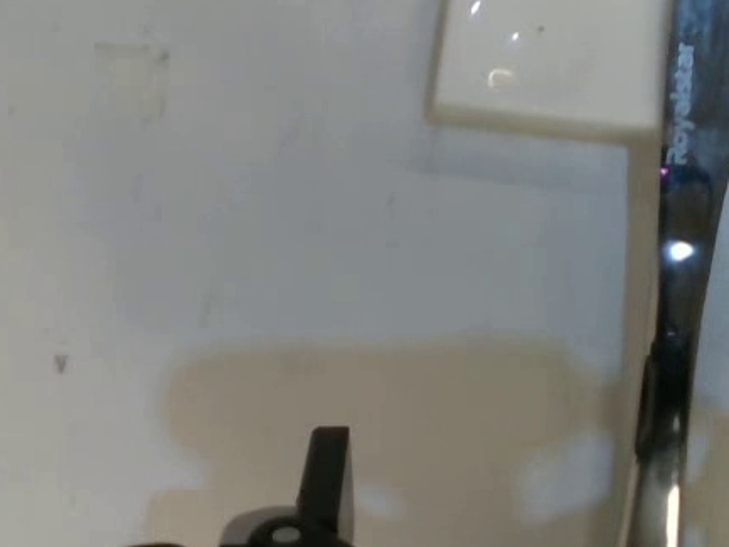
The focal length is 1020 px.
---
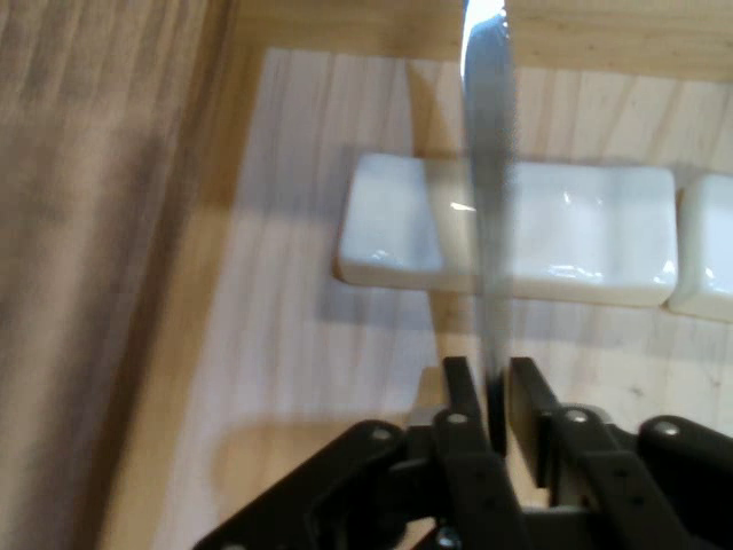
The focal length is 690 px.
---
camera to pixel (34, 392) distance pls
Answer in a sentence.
That's 5 inches.
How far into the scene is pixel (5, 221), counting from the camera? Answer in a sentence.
Its depth is about 6 inches.
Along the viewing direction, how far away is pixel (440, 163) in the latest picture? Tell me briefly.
Estimated at 10 inches.
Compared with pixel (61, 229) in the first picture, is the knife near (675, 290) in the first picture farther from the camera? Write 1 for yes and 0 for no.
0
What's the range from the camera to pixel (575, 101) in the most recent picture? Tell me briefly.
Roughly 10 inches.
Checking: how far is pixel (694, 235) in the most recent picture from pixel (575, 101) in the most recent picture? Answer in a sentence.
The distance is about 3 inches.
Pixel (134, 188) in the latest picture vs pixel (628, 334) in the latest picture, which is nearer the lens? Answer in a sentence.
Pixel (134, 188) in the latest picture is nearer the lens.
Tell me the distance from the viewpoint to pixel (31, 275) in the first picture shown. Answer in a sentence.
I'd estimate 10 inches.
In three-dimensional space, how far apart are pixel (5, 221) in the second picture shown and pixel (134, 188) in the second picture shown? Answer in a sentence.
My estimate is 1 inch.
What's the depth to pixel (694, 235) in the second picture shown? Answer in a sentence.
Pixel (694, 235) in the second picture shown sits about 9 inches away.
